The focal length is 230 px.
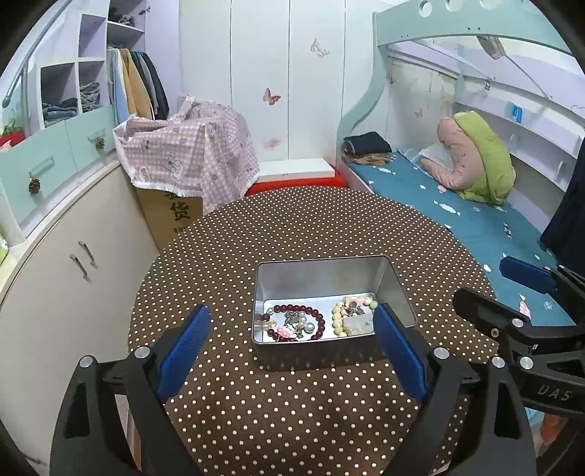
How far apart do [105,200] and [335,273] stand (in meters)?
0.96

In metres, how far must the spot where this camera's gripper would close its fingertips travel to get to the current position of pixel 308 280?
0.13

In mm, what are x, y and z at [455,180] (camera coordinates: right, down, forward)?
(1047, -421, 1153)

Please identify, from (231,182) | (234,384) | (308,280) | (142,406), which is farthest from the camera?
(231,182)

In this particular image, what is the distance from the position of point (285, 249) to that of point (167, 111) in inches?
57.64

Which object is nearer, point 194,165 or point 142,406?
point 142,406

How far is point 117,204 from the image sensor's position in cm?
77.0

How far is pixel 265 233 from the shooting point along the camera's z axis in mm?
398

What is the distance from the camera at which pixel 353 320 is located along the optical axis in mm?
243

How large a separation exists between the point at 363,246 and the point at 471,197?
52.66 inches

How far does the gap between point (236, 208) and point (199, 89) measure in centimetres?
137.2

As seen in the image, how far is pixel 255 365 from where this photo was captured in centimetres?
21.6

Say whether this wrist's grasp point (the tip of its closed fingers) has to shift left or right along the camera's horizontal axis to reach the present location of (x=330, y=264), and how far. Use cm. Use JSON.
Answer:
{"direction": "right", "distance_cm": 4.0}

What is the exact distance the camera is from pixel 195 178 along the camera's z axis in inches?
34.59

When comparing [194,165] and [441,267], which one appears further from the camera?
[194,165]

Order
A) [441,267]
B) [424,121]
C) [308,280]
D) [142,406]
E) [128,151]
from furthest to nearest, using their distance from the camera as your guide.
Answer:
[424,121] > [128,151] > [441,267] > [308,280] > [142,406]

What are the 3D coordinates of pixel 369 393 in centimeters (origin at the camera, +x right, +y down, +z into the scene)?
(7.6, 15.0, 18.5)

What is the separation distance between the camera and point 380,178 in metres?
1.29

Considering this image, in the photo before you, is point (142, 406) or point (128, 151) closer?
point (142, 406)

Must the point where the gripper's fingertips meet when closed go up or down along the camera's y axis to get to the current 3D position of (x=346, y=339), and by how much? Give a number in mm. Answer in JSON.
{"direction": "down", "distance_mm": 41}

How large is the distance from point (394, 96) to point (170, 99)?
168.9 centimetres

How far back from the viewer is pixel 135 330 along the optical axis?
23.6 centimetres

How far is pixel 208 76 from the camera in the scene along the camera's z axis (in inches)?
46.05

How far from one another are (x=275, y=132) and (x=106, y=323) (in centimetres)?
158.4

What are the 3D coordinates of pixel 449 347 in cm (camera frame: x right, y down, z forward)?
(19.3, 12.5, 21.0)

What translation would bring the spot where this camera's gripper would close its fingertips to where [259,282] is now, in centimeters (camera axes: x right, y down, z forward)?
(-3.5, 0.3, 9.9)

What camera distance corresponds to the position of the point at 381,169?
1.41 metres
